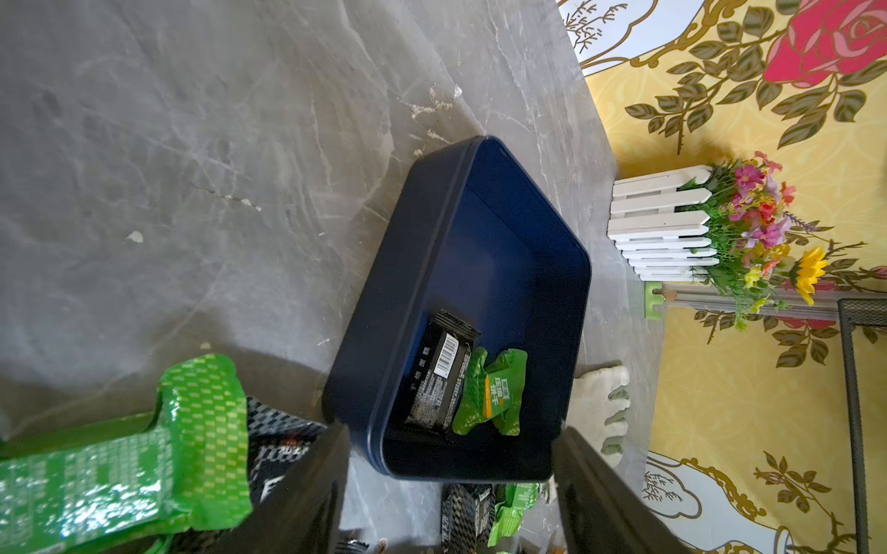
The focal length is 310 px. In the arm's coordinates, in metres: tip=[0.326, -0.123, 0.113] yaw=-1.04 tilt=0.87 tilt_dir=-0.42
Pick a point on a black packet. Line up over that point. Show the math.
Black packet: pixel (426, 402)
Spot straight below the gripper: (311, 365)
Offset right in the picture ≈ 0.070 m
Offset up in the picture ≈ -0.037 m
Picture right, in the arm's axes = (cos(yaw), sin(yaw)) = (cos(-1.04), sin(-1.04)) = (0.506, -0.862)
Picture up, in the arm's axes = (-sin(yaw), cos(yaw)) = (0.862, 0.506)
Move = offset right · picture right + offset up · picture up = 0.070 · (0.506, -0.862) + (-0.037) · (0.862, 0.506) = (0.004, -0.079) m
Goal = tip + move = (0.326, -0.123) + (0.004, -0.079) = (0.330, -0.202) m
Length of the move = √(0.004² + (-0.079)²) = 0.079 m
Lined up already (within 0.02 m)? 0.079 ≥ 0.02, so no
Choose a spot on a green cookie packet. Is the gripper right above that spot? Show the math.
Green cookie packet: pixel (494, 383)
Spot straight below the gripper: (311, 365)
Offset right in the picture ≈ 0.138 m
Offset up in the picture ≈ -0.039 m
Picture right, in the arm's axes = (cos(yaw), sin(yaw)) = (cos(-1.04), sin(-1.04)) = (0.506, -0.862)
Picture up, in the arm's axes = (-sin(yaw), cos(yaw)) = (0.862, 0.506)
Move = offset right · picture right + offset up · picture up = 0.138 · (0.506, -0.862) + (-0.039) · (0.862, 0.506) = (0.036, -0.139) m
Goal = tip + move = (0.326, -0.123) + (0.036, -0.139) = (0.362, -0.262) m
Length of the move = √(0.036² + (-0.139)²) = 0.144 m
Lined up (within 0.02 m)? 0.144 ≥ 0.02, so no
